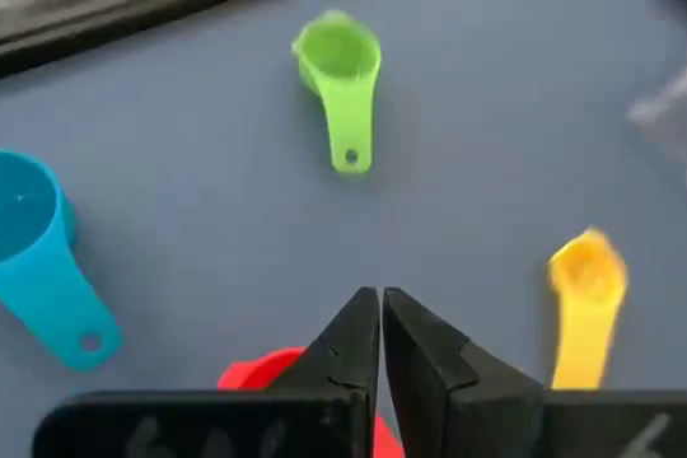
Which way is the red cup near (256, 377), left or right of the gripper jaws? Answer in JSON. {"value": "left"}
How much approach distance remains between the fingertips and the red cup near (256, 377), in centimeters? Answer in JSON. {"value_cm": 8.8}
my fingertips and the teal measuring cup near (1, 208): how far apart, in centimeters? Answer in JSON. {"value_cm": 29.2}
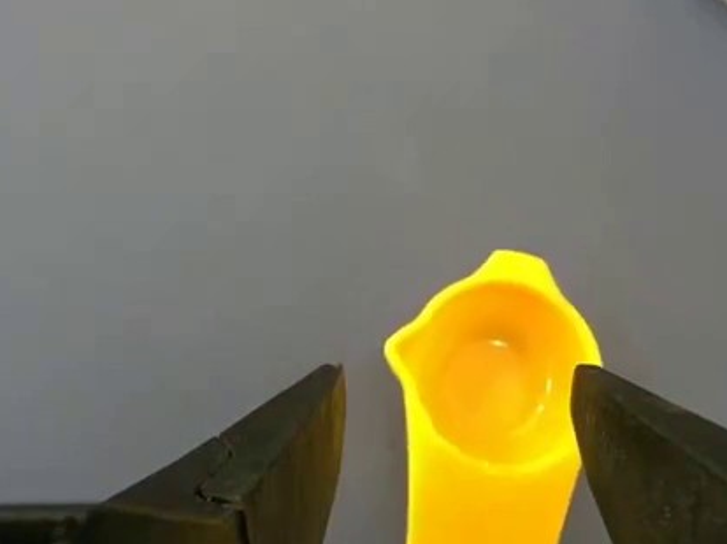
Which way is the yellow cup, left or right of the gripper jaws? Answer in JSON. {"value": "right"}
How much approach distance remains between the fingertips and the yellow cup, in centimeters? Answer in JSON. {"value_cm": 5.1}
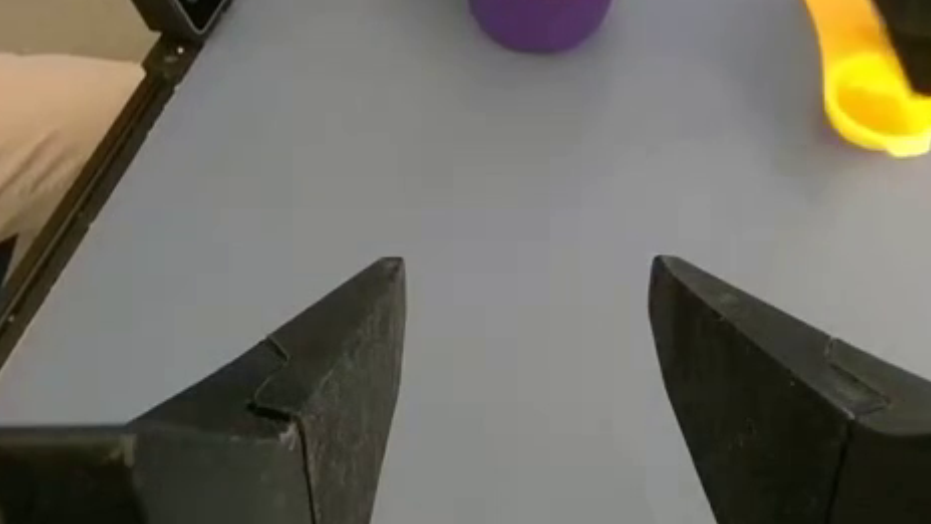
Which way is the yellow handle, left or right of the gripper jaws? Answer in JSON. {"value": "right"}
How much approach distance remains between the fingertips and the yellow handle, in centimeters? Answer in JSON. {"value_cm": 20.0}
